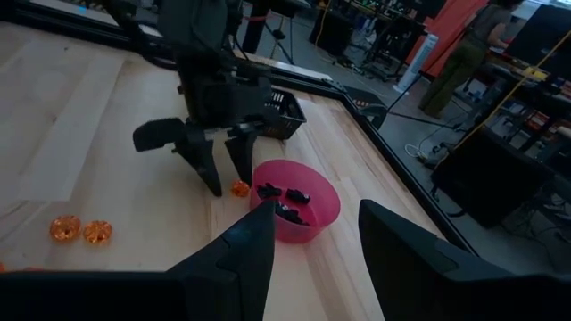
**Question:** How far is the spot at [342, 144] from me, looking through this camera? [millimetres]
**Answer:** I'd estimate 611 mm.

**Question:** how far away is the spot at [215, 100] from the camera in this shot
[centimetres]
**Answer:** Estimated at 31.7 cm.

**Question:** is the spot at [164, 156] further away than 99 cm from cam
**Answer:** no

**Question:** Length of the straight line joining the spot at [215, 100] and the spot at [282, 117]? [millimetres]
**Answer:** I get 188 mm.

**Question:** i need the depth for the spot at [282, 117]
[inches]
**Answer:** Around 19.4 in.

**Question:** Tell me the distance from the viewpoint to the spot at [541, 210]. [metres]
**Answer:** 2.222 m from the camera.

